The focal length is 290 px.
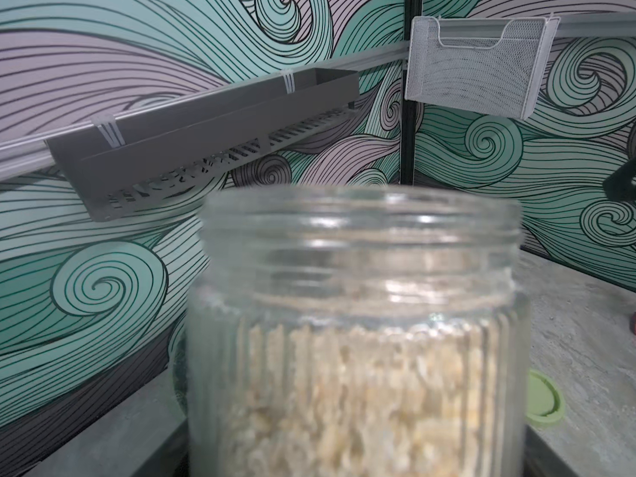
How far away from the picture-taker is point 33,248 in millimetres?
416

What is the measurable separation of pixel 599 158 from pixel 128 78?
812mm

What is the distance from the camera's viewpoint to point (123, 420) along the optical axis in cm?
50.3

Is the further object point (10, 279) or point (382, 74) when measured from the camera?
point (382, 74)

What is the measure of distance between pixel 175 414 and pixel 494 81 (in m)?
0.792

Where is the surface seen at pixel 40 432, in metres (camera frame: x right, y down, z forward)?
(-0.428, 0.283, 0.495)

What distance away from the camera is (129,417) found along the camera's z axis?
1.659 feet

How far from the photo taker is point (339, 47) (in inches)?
23.08

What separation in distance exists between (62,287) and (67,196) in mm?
126

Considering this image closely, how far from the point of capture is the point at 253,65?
0.497 m

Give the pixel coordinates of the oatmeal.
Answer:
(355, 402)

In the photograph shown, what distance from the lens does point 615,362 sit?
0.414 metres

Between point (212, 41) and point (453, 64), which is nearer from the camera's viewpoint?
point (212, 41)

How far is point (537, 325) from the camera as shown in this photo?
19.17 inches

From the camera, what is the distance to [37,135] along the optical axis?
1.173ft

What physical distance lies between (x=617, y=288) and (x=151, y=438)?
869mm

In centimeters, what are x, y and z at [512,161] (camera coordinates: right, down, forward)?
(46.3, -17.0, 64.2)

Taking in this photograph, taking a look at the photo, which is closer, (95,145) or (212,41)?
(95,145)
